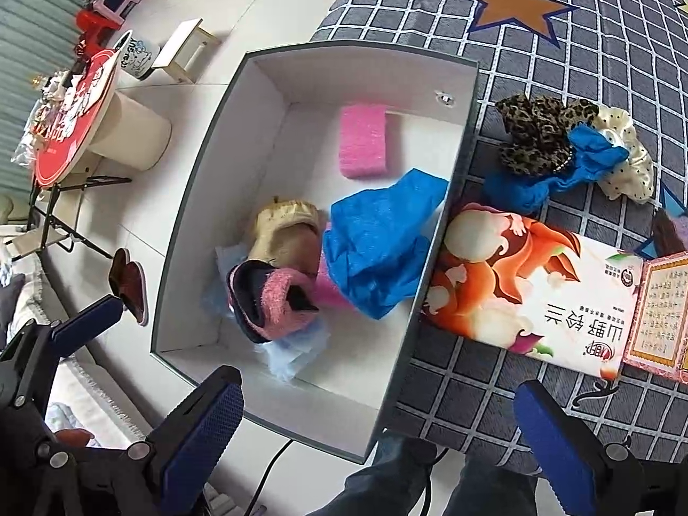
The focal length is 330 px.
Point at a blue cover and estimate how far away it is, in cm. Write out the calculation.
Location: (375, 251)
Edges: (356, 307), (393, 184)
Apparent size = √((393 - 356)² + (307 - 184)²) = 128 px
Physical size ≈ 9.0 cm
Depth = focal length · physical size / apparent size = 330 · 9.0 / 128 = 23.2 cm
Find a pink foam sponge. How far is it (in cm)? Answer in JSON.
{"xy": [363, 122], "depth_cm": 27.5}
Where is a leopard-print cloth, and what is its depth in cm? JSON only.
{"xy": [538, 122], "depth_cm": 22.2}
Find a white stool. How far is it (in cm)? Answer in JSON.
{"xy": [174, 58], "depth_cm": 95.6}
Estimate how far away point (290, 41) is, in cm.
98.6
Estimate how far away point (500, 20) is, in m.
0.266
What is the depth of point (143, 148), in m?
1.029
